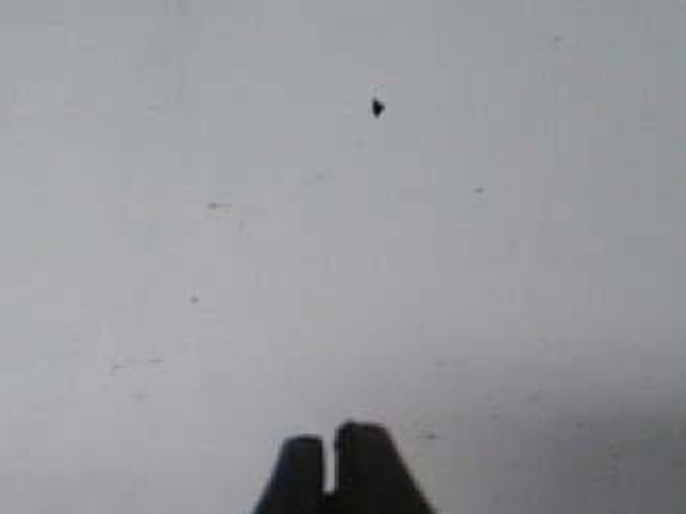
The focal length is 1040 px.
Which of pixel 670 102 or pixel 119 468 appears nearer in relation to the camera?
pixel 119 468

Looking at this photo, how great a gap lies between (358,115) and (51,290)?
10.8 cm

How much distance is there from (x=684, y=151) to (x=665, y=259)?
35 millimetres

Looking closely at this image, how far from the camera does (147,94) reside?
1.058ft

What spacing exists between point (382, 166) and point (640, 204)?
0.081 metres

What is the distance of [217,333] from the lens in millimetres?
314

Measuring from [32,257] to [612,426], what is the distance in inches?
7.17

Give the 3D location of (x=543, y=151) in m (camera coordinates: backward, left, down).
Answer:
(-0.327, -0.063, -0.033)

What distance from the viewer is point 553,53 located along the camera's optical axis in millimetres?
332

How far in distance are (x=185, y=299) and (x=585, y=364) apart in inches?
4.85

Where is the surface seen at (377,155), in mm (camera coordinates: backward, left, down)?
(-324, -11, -32)

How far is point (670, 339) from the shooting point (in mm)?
322

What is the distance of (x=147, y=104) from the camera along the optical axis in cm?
32.2

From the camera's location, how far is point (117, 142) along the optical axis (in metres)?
0.320

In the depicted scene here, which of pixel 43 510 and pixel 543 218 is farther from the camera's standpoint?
pixel 543 218

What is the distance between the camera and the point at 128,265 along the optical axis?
0.315 meters

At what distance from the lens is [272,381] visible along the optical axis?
1.027 ft

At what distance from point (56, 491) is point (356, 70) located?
0.156 metres

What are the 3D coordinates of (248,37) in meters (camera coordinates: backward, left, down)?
(-0.327, 0.030, -0.070)

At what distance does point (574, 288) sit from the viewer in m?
0.322
